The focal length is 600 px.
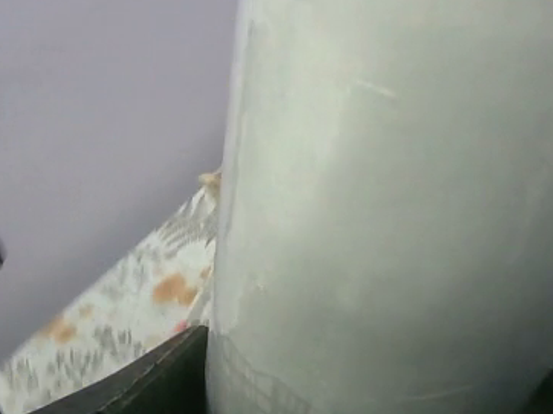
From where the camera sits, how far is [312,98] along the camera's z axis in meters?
0.069

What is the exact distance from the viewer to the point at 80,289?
0.860 metres

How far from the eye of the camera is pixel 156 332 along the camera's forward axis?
2.295 feet

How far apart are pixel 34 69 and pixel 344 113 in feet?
2.501

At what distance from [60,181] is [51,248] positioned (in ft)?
0.295

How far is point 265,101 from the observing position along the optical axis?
0.248ft

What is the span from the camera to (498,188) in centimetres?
6.3

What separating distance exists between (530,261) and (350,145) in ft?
0.085

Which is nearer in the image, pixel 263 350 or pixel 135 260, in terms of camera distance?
pixel 263 350

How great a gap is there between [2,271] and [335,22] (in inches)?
31.98

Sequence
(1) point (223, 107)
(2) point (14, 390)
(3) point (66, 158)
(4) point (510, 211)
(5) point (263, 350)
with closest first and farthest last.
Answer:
(4) point (510, 211), (5) point (263, 350), (2) point (14, 390), (3) point (66, 158), (1) point (223, 107)

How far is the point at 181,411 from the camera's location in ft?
0.405

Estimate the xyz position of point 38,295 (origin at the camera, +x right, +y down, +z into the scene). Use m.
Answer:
(-0.311, 0.119, 0.828)

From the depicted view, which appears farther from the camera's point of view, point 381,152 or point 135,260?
point 135,260

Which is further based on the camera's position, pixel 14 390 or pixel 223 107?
pixel 223 107

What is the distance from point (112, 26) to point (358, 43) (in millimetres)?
791

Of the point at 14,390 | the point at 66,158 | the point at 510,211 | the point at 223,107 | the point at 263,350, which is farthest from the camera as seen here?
the point at 223,107

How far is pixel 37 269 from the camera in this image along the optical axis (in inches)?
32.18

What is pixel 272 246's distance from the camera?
81mm

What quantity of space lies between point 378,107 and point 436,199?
0.039 ft

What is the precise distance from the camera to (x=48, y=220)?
31.90 inches

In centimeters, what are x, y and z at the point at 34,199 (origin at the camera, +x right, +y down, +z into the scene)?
(-29.8, -0.7, 79.3)

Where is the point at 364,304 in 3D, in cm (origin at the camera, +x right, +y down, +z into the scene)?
(1.1, 1.3, 7.6)
